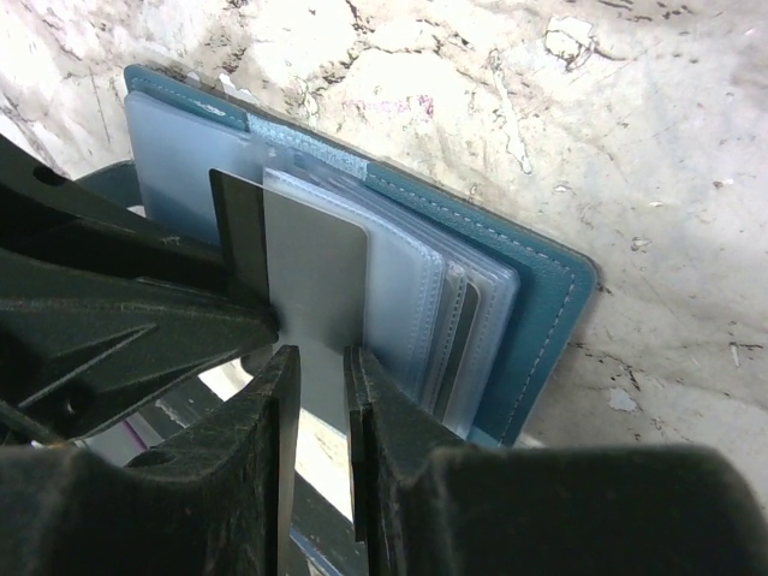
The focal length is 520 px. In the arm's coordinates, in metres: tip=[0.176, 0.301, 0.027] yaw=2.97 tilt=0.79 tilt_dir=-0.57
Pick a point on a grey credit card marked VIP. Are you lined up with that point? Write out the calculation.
Grey credit card marked VIP: at (314, 242)
Where the gripper would land if lowered straight down: (341, 343)
Gap right in the image ~ -0.008 m
Gap up in the image ~ 0.031 m
Image right, in the arm's axes = (cos(yaw), sin(yaw)) = (cos(2.97), sin(2.97)) = (-0.985, 0.171)
Image up, in the arm's axes = (-sin(yaw), cos(yaw)) = (-0.171, -0.985)
Move = gap right * image right + gap up * image up = -0.008 * (-0.985, 0.171) + 0.031 * (-0.171, -0.985) = (0.003, -0.032) m
Target = tip + move = (0.176, 0.301) + (0.003, -0.032) = (0.179, 0.269) m
Length of the move = sqrt(0.003**2 + (-0.032)**2) = 0.032 m
Lined up (within 0.02 m)? 0.032 >= 0.02, so no
